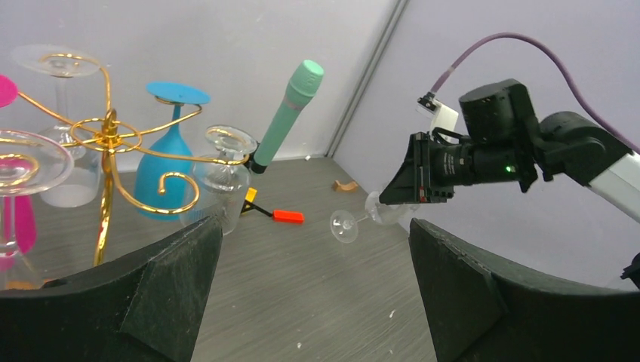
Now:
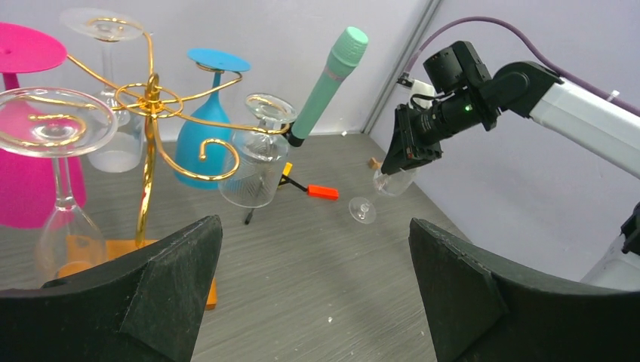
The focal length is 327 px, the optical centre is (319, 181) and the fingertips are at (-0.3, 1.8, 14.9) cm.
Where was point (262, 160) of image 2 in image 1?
[223, 190]
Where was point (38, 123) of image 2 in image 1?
out of view
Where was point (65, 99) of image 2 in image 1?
[15, 138]
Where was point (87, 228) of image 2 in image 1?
[27, 273]
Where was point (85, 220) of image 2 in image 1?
[25, 265]
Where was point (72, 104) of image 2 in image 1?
[23, 142]
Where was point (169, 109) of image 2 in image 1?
[127, 143]
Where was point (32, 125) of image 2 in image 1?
out of view
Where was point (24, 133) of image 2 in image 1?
out of view
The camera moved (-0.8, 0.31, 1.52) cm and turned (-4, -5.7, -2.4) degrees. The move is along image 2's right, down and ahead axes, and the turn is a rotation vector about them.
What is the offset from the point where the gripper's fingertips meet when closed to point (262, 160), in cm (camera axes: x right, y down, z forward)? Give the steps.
In image 1: (223, 190)
Lens distortion: small
Without the rotation = (223, 190) rotated by (4, 5.7, 2.4) degrees = (258, 164)
Parallax in x = 258 - 262 = -4 px, too small to triangulate
Depth ≈ 33.5 cm
Right of the camera = (x - centre x) × depth / focal length = (262 - 319) × 33.5 / 327 = -5.8 cm
Down from the camera = (y - centre y) × depth / focal length = (160 - 181) × 33.5 / 327 = -2.2 cm
From the fingertips = (right, down, depth) - fingertips = (-5.8, -2.2, 33.5) - (-0.3, 1.8, 14.9) = (-5.5, -4.0, 18.6) cm
Between the fingers? no
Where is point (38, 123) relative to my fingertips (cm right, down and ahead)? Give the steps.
In image 1: out of view, so can't triangulate
Depth ≈ 20.4 cm
Right of the camera ≈ -17.8 cm
Down from the camera ≈ -3.7 cm
From the fingertips = (right, down, depth) - fingertips = (-17.8, -3.7, 20.4) - (-0.3, 1.8, 14.9) = (-17.5, -5.5, 5.5) cm
Between the fingers? no
